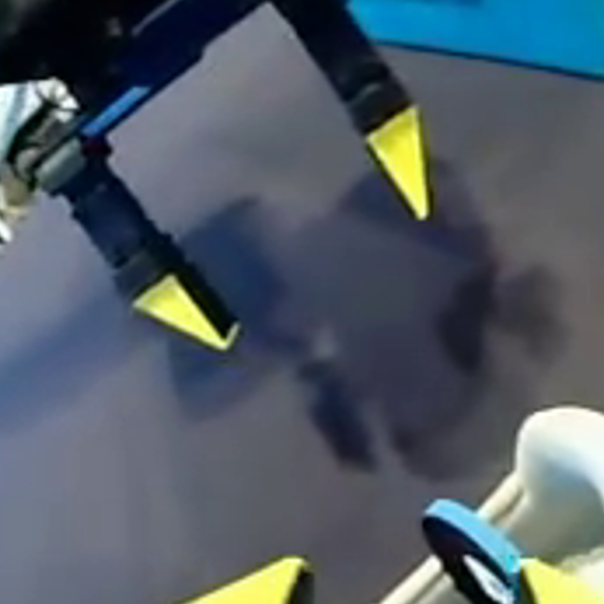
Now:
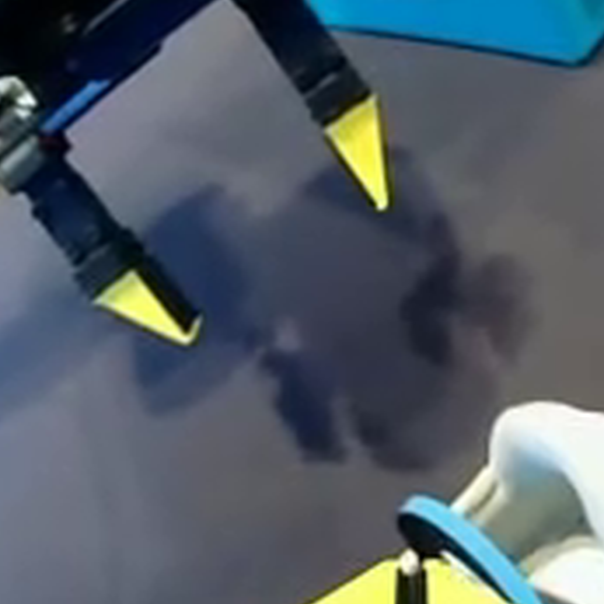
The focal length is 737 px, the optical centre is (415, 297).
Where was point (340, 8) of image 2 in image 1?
[376, 22]
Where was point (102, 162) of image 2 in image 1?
[143, 167]
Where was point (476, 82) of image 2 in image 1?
[512, 95]
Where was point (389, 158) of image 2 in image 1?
[429, 168]
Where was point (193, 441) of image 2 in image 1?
[226, 447]
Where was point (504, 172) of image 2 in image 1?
[539, 185]
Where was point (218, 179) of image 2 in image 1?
[257, 189]
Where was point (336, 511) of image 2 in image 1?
[370, 517]
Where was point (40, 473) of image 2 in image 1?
[72, 476]
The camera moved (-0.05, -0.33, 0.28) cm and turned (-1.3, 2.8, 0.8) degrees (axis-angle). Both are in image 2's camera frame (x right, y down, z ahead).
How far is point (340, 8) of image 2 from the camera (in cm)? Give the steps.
In image 1: (376, 22)
Lens distortion: too large to triangulate
Depth: about 53.4 cm
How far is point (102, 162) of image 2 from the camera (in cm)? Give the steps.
In image 1: (143, 167)
Lens distortion: too large to triangulate
Depth: about 64.1 cm
